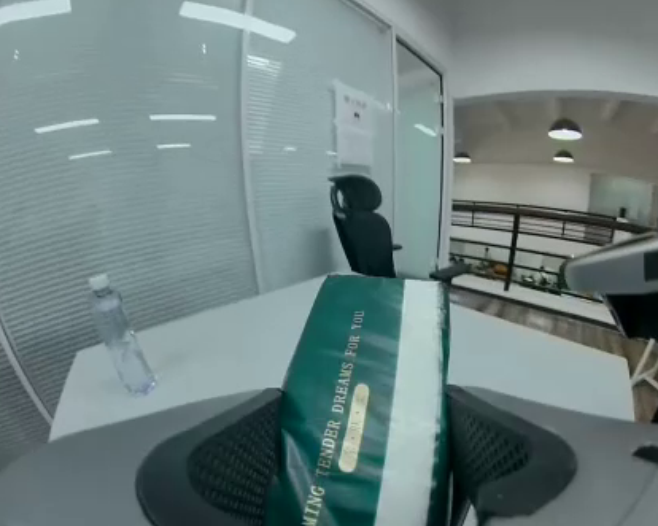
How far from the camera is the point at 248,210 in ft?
3.33

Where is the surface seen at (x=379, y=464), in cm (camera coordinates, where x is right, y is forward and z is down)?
(1.4, 5.9, 6.2)

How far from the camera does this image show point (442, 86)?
191.1 centimetres

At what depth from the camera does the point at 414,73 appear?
5.285ft

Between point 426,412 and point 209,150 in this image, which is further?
point 209,150

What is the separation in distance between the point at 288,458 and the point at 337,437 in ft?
0.06

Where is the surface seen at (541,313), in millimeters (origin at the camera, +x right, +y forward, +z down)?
(2012, 1734, 474)

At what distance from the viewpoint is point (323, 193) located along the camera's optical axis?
1.26 meters

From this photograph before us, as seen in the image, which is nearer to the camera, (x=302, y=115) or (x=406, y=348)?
(x=406, y=348)

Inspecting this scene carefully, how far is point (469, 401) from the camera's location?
0.06 meters

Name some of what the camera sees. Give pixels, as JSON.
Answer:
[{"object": "water bottle", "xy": [118, 337]}]

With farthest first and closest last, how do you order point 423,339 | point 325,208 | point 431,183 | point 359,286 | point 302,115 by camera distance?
point 431,183
point 325,208
point 302,115
point 359,286
point 423,339

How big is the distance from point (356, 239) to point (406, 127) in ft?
3.86

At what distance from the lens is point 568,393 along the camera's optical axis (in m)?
0.27

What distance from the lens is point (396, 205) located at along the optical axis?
1699mm

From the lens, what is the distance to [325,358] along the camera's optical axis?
9.3 cm

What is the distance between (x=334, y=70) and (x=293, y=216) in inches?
33.97

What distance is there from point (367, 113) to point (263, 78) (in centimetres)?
69.8
